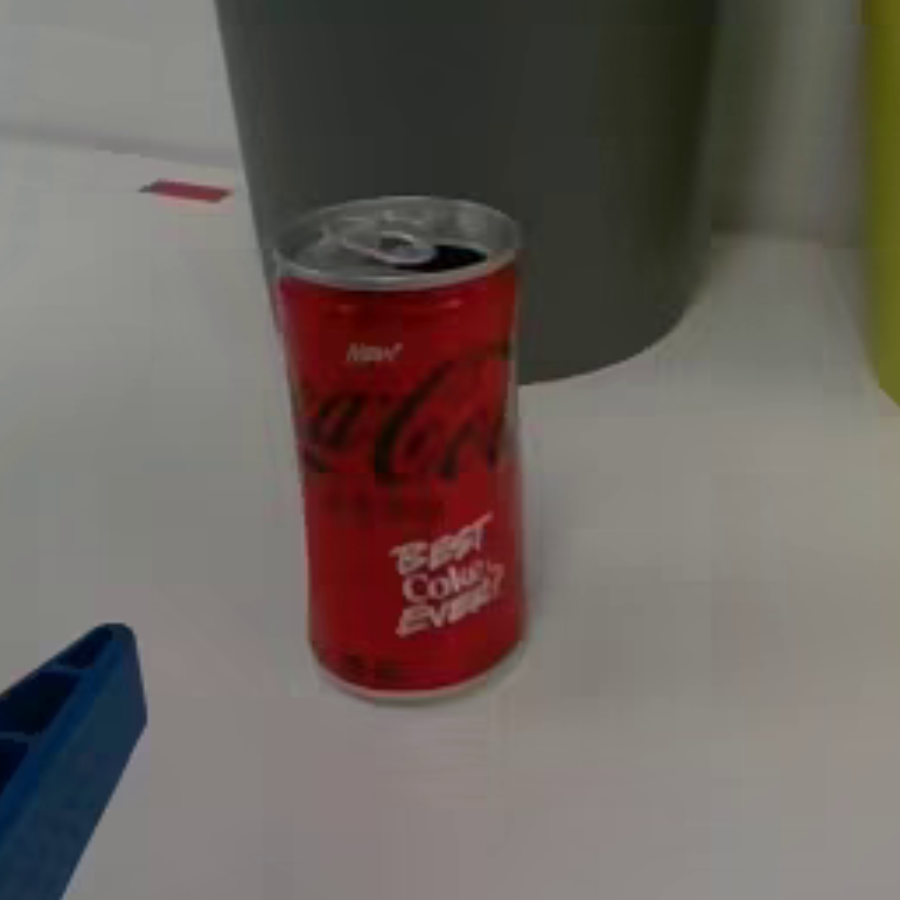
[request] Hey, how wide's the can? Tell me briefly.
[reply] Close to 0.045 m.
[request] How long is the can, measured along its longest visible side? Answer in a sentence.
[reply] It measures roughly 0.111 m.
